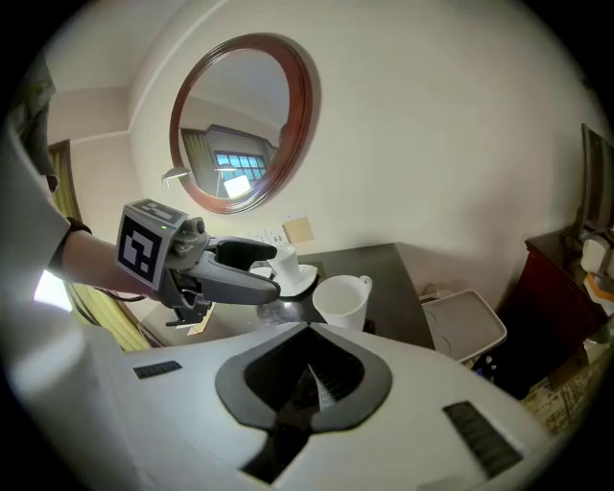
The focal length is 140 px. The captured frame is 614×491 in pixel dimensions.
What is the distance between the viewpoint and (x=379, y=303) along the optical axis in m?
0.27

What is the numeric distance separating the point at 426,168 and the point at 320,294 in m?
0.47

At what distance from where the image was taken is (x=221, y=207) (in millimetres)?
585

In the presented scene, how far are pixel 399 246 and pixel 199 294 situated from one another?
55.3cm

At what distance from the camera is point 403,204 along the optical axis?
0.40 metres

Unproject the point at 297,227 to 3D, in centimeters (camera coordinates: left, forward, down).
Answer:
(4.5, 55.1, -7.8)

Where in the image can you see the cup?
(342,299)

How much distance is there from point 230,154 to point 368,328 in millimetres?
706

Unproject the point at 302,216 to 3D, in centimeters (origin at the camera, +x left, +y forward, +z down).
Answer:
(2.5, 52.4, -11.7)

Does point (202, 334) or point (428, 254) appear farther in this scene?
point (428, 254)

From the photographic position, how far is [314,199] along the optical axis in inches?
19.05

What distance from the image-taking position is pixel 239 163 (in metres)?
0.48

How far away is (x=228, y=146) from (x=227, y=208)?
0.854 ft

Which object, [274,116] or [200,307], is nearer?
[200,307]

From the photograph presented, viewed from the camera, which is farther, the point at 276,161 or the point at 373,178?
the point at 276,161

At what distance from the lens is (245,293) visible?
12.5cm

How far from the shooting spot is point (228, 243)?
197mm

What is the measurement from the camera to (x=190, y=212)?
705 millimetres
